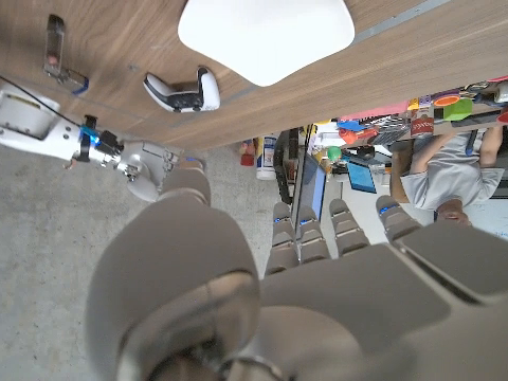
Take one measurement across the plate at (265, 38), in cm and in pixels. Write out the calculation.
True size ≈ 25.3 cm
Opposite edges: (182, 43), (351, 43)
Size in pixels = 351 − 182 = 169 px
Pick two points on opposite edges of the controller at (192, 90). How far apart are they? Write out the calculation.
True size ≈ 15.1 cm
Opposite edges: (151, 95), (218, 87)
Size in pixels = √((218 − 151)² + (95 − 87)²) = 67 px
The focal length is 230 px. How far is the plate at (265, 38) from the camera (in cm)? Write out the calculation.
Depth = focal length × true size / size in pixels = 230 × 25.3 / 169 = 34.4 cm
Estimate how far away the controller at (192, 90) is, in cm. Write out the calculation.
Depth = focal length × true size / size in pixels = 230 × 15.1 / 67 = 51.8 cm
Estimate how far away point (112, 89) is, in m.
0.58
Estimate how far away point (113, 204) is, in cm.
92.9
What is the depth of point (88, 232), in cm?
87.1
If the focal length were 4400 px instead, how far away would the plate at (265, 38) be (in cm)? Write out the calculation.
Depth = focal length × true size / size in pixels = 4400 × 25.3 / 169 = 658.7 cm
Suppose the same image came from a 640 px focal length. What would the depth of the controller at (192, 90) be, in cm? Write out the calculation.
Depth = focal length × true size / size in pixels = 640 × 15.1 / 67 = 144.2 cm
